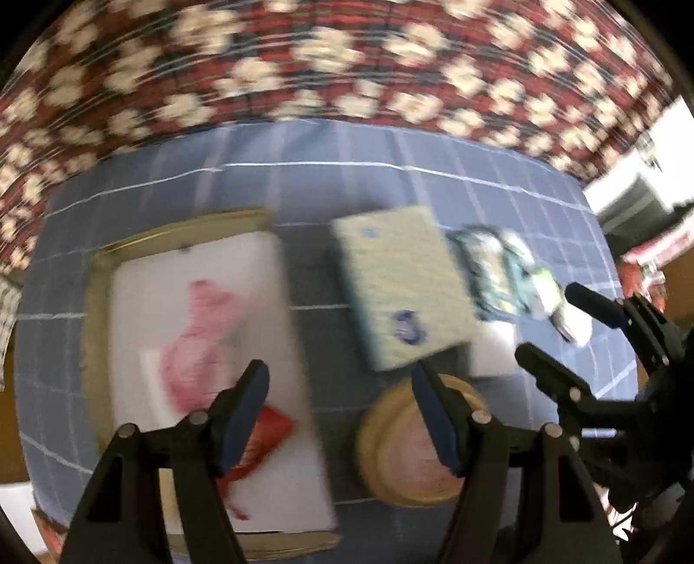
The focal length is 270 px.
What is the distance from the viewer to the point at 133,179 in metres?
0.266

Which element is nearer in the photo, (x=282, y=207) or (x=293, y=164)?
(x=282, y=207)

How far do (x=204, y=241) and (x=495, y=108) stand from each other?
19.11 inches

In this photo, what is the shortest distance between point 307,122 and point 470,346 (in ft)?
1.188

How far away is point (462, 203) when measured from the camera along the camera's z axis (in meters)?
0.317

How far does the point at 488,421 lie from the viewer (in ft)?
0.225

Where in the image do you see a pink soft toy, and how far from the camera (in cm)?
(200, 343), 15.8 cm

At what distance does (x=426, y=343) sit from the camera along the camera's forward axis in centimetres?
19.2

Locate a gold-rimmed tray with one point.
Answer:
(98,278)

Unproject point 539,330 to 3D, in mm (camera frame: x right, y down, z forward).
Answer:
(261, 44, 271)

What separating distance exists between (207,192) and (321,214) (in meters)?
0.141

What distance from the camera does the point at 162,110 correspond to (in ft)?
0.761

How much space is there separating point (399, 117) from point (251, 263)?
329 mm

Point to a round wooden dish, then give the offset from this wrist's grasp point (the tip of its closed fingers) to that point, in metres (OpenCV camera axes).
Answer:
[417, 451], offset (0.057, 0.079, 0.034)

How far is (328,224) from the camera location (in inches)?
10.87

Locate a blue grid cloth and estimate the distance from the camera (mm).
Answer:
(304,182), 290 mm

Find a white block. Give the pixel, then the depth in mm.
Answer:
(495, 352), 221 mm

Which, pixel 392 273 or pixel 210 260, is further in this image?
pixel 210 260

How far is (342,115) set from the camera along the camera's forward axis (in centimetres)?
33.6

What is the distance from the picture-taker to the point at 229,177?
0.916 ft

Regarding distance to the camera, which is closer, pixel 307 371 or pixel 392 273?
pixel 392 273

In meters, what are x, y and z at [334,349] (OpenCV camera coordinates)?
(-0.004, 0.048, 0.234)
